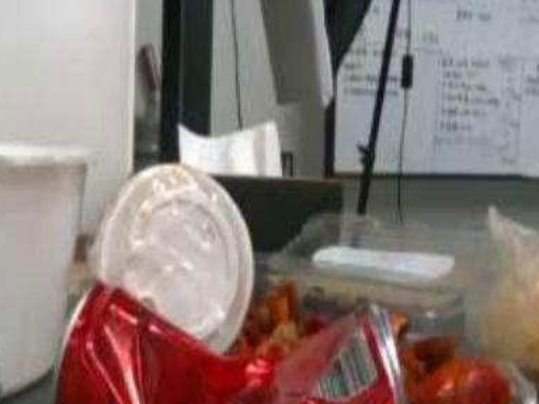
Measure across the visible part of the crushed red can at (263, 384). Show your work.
Physical size: about 12.7 cm
Opposite edges: (57, 367), (403, 397)
Apparent size = sqrt((403 - 57)^2 + (397 - 367)^2) = 347 px
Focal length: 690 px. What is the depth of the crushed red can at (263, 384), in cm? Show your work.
Depth = focal length * physical size / apparent size = 690 * 12.7 / 347 = 25.3 cm
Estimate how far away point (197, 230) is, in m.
0.368
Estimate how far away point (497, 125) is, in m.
2.734
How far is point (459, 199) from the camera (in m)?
2.959
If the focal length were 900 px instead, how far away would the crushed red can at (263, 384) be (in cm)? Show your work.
Depth = focal length * physical size / apparent size = 900 * 12.7 / 347 = 32.9 cm
